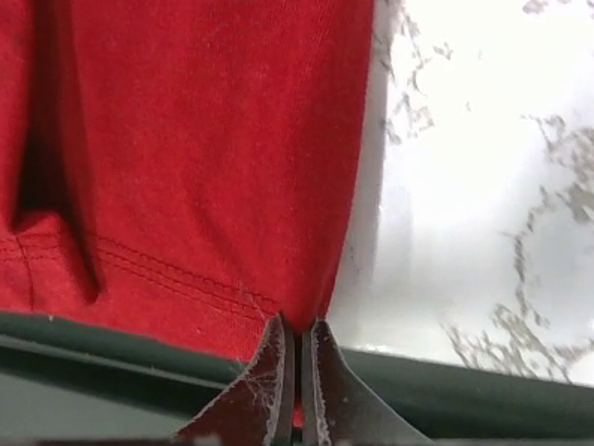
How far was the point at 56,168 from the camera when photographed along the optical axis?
6.82 inches

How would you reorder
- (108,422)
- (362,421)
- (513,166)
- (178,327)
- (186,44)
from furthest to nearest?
1. (108,422)
2. (178,327)
3. (186,44)
4. (513,166)
5. (362,421)

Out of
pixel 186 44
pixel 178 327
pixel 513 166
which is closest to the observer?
pixel 513 166

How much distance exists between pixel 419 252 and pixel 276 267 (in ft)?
0.12

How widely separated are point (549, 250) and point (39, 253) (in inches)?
5.49

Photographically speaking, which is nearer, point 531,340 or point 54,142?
point 531,340

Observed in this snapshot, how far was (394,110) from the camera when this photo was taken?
130mm

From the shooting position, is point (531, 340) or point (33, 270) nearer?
point (531, 340)

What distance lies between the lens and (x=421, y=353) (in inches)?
5.74

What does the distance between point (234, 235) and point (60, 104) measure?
0.210ft

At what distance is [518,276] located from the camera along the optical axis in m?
0.13

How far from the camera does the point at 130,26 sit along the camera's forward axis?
15.0 cm

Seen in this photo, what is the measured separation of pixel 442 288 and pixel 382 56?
5.5 cm

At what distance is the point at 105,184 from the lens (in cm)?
16.7

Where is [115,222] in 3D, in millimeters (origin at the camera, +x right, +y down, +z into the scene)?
(-52, 0, 168)

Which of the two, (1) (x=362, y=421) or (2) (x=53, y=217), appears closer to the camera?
(1) (x=362, y=421)

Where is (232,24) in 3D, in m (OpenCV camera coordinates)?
(-0.015, -0.045, 0.136)

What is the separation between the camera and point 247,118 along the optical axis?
141 mm

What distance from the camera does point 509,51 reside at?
4.58 inches

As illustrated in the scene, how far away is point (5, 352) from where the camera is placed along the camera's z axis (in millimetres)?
227

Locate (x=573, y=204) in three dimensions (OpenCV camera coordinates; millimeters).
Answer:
(57, -4, 120)

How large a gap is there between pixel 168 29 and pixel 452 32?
68mm
